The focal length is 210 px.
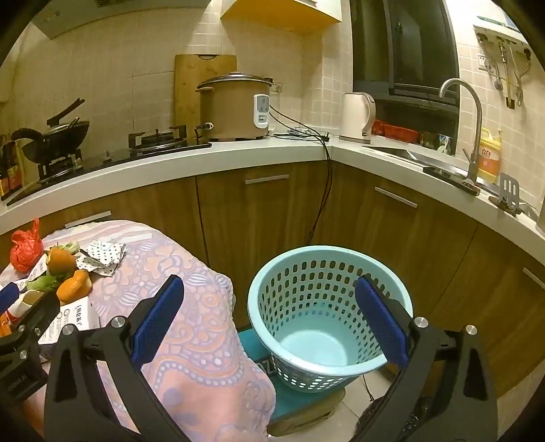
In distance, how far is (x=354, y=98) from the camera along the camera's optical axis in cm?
76.7

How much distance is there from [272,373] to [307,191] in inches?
21.47

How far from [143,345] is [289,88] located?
4.326 feet

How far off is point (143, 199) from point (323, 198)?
567 millimetres

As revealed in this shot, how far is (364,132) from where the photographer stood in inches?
31.91

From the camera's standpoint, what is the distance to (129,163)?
40.1cm

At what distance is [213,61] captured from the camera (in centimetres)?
77.6

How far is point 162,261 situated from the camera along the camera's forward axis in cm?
28.3

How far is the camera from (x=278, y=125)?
106.7cm

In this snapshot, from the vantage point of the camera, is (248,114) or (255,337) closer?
(255,337)

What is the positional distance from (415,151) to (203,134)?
3.101 feet

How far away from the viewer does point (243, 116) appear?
61.9cm

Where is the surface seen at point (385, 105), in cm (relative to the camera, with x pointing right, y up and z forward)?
(65.6, 67.5, 95.5)

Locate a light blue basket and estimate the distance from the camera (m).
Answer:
[327, 316], 0.469 m

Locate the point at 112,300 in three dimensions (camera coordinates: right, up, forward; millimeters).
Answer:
(-207, -103, 199)

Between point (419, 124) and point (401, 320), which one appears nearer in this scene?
point (401, 320)

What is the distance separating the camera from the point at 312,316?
1.566 feet
